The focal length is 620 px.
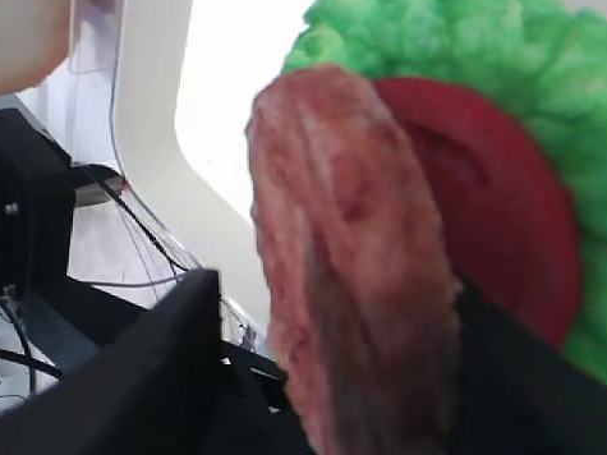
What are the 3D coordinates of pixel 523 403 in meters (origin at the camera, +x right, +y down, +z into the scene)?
(0.026, 0.020, 0.074)

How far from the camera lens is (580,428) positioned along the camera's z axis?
0.068m

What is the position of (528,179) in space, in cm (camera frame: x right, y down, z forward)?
(4.5, -0.9, 12.2)

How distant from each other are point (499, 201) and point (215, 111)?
0.144m

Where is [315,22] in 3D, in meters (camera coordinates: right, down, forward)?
(0.003, -0.053, 0.158)

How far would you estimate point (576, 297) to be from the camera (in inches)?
4.90

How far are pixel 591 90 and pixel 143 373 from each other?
0.307 ft

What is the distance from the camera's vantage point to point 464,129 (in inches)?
5.06

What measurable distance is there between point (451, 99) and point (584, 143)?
27 mm

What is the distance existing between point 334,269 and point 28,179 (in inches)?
13.21

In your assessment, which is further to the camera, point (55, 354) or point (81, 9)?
point (55, 354)

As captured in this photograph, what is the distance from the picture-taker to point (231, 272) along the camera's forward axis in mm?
238

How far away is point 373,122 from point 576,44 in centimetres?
4.3

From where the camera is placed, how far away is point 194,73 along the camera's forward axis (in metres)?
0.247

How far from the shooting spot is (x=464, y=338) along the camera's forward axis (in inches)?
3.77

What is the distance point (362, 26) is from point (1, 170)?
1.085ft

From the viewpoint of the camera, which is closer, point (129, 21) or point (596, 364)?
point (596, 364)

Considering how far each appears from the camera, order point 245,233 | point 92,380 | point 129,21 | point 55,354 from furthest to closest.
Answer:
point 55,354, point 245,233, point 129,21, point 92,380

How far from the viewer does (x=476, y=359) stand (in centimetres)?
9.1

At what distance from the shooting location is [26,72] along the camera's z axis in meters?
0.273

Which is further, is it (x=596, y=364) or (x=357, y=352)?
(x=596, y=364)

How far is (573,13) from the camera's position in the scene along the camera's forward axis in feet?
0.373

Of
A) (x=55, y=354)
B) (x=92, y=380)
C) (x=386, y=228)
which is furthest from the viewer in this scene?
(x=55, y=354)
